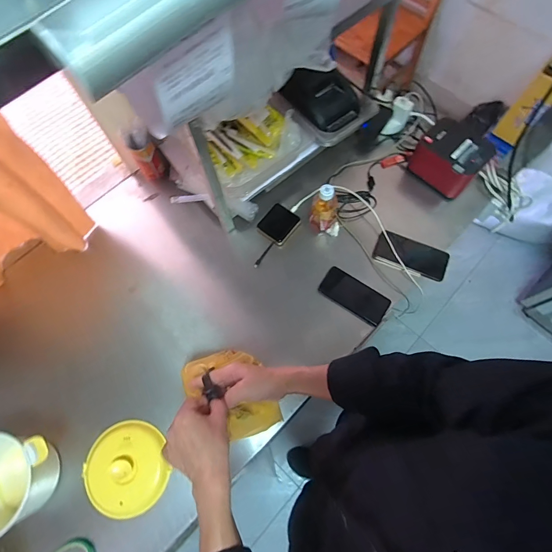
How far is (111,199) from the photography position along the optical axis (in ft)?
3.038

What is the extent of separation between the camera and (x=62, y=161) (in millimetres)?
1017

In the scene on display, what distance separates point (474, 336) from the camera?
1.536 metres

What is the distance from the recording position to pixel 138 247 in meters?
0.940

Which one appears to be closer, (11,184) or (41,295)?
(11,184)

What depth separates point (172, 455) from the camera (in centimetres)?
48.0

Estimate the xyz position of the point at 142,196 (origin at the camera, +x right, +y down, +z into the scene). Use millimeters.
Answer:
(-363, -217, 933)

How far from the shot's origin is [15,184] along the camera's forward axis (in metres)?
0.659

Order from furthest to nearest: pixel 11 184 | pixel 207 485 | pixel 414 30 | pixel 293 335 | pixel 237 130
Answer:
1. pixel 414 30
2. pixel 293 335
3. pixel 237 130
4. pixel 11 184
5. pixel 207 485

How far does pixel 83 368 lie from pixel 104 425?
14.0cm

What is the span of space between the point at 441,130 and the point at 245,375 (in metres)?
0.758

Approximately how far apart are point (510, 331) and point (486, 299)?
0.557 ft

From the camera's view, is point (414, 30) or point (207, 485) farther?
point (414, 30)

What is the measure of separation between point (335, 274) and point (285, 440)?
91.4cm

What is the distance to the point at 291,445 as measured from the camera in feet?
4.642

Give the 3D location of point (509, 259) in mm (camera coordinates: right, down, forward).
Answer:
(1090, -79, 1599)

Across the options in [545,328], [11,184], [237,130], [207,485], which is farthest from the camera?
[545,328]

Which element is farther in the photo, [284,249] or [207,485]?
[284,249]

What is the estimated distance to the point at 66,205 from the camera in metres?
0.796

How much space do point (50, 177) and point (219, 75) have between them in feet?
2.288

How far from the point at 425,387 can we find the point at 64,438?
75.1cm

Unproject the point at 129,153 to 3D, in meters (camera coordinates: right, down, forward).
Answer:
(-0.367, -0.308, 0.858)

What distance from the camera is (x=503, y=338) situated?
154.4cm
